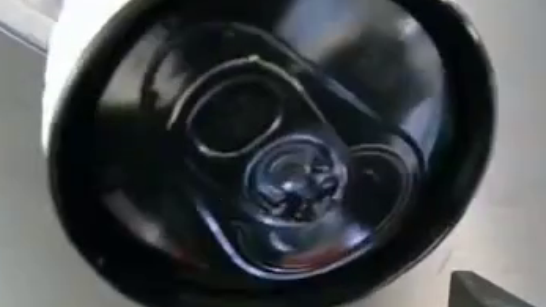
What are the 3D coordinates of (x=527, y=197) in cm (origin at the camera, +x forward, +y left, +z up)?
(21.6, -11.5, -1.9)

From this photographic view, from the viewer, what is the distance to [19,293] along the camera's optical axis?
0.785ft

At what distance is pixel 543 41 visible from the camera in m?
0.218

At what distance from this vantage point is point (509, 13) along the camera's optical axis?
0.721 feet

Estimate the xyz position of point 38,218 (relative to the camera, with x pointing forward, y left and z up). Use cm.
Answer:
(23.9, 10.5, -3.0)

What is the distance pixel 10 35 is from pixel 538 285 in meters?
0.262

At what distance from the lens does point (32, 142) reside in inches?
9.48

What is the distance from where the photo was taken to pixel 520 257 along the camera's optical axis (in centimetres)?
21.6

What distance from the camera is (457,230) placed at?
219mm

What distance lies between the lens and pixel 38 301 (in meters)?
0.238

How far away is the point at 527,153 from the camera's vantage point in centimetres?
21.7

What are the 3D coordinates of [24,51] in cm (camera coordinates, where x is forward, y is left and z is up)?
(24.2, 10.8, 4.4)

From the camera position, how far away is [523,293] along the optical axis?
0.215 meters
